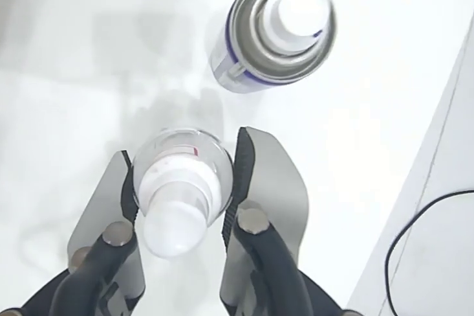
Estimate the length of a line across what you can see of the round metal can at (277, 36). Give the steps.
Actual span ≈ 4.3 cm
Edge pixels: (227, 16), (326, 57)
Span in pixels = sqrt((326 - 227)^2 + (57 - 16)^2) = 107 px
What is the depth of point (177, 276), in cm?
23.7
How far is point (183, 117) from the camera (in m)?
0.22
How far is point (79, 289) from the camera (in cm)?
7.2
